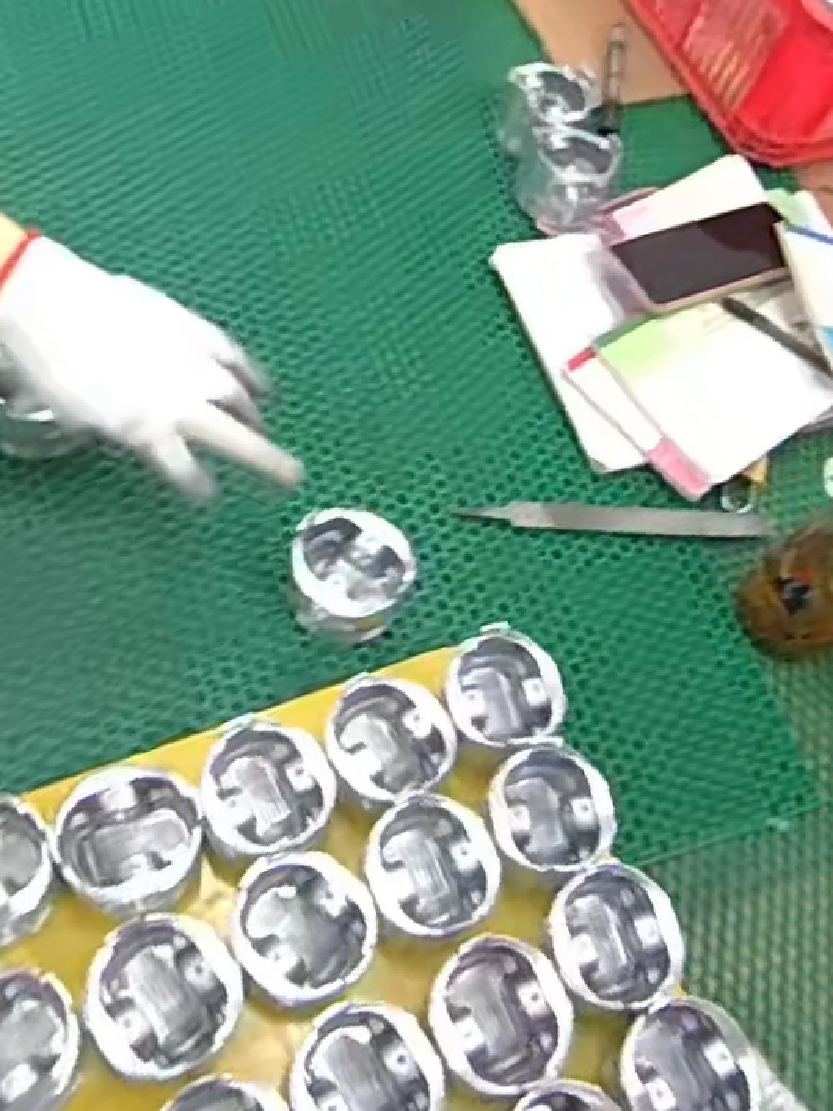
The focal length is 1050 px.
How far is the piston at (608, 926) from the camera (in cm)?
55.3
